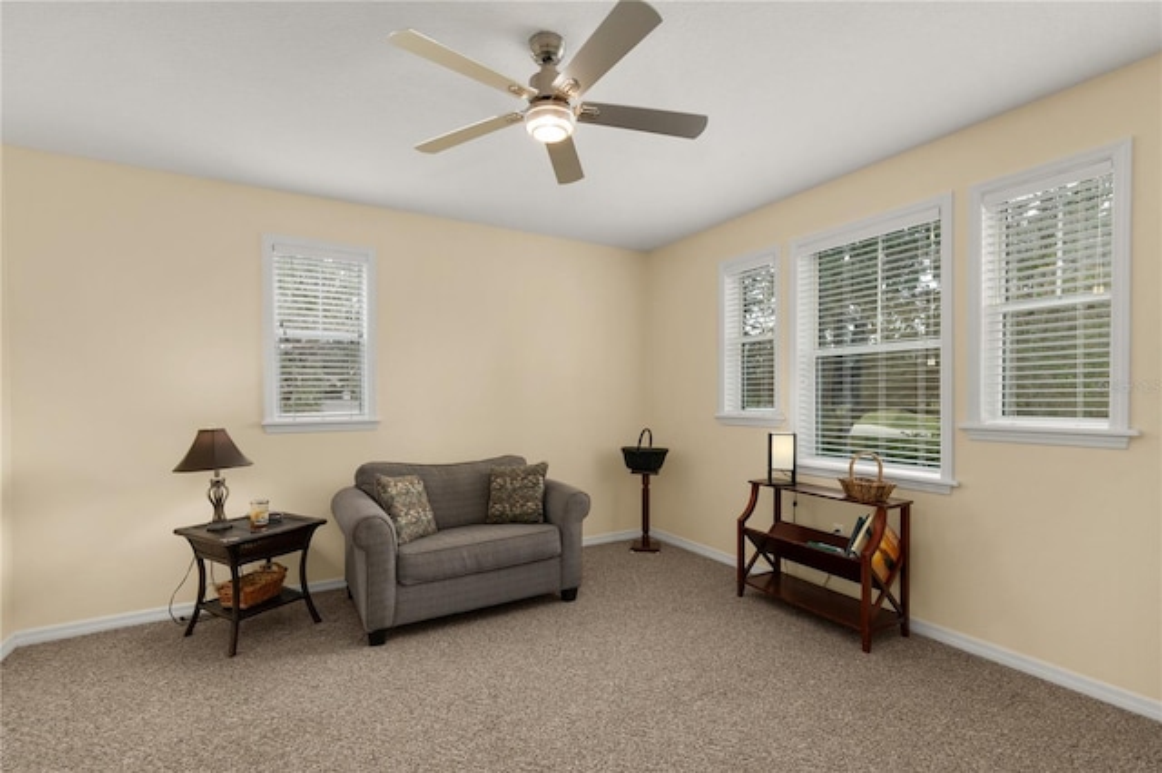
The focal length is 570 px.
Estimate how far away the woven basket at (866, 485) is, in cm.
312.5
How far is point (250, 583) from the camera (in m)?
3.20
